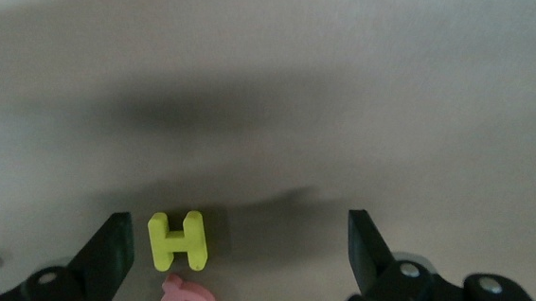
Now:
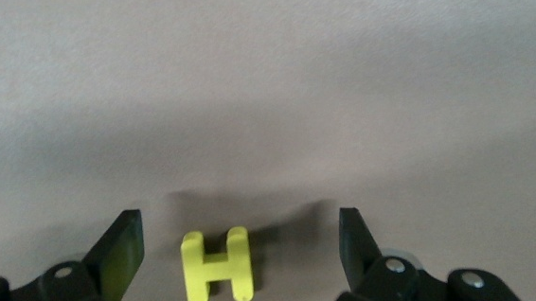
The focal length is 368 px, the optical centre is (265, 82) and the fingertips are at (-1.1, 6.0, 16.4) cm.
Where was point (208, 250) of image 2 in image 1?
[172, 228]
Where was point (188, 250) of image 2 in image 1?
[154, 227]
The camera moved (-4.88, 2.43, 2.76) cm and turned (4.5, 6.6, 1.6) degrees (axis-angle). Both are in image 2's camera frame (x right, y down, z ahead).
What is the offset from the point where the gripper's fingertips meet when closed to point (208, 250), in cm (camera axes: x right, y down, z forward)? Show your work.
Match in image 1: (172, 228)
Lens distortion: small
Corrected for the turn = (172, 228) rotated by (-4.5, -6.6, -1.6) degrees = (126, 272)
Shift in x = 126 - 208 = -82 px
Pixels from centre = 126 - 265 = -139 px
Depth = (focal length * move right - pixels from centre * move ahead) / shift = (368 * (-4.88) - (-139) * 2.76) / (-82) = (-1795.84 - (-383.64)) / (-82) = -1412.2 / (-82) = 17.2 cm
Right of the camera = (x - centre x) * depth / focal length = (208 - 265) * 17.2 / 368 = -2.7 cm
Down from the camera = (y - centre y) * depth / focal length = (250 - 82) * 17.2 / 368 = 7.9 cm
From the fingertips = (right, down, depth) - fingertips = (-2.7, 7.9, 17.2) - (-1.1, 6.0, 16.4) = (-1.6, 1.9, 0.8) cm
Between the fingers? no
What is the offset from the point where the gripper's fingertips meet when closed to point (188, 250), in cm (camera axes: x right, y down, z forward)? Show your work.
Match in image 1: (154, 227)
Lens distortion: small
Corrected for the turn = (154, 227) rotated by (-4.5, -6.6, -1.6) degrees = (106, 273)
Shift in x = 106 - 188 = -82 px
Pixels from centre = 106 - 265 = -159 px
Depth = (focal length * move right - pixels from centre * move ahead) / shift = (368 * (-4.88) - (-159) * 2.76) / (-82) = (-1795.84 - (-438.84)) / (-82) = -1357 / (-82) = 16.5 cm
Right of the camera = (x - centre x) * depth / focal length = (188 - 265) * 16.5 / 368 = -3.5 cm
Down from the camera = (y - centre y) * depth / focal length = (250 - 82) * 16.5 / 368 = 7.5 cm
From the fingertips = (right, down, depth) - fingertips = (-3.5, 7.5, 16.5) - (-1.1, 6.0, 16.4) = (-2.4, 1.5, 0.1) cm
Between the fingers? maybe
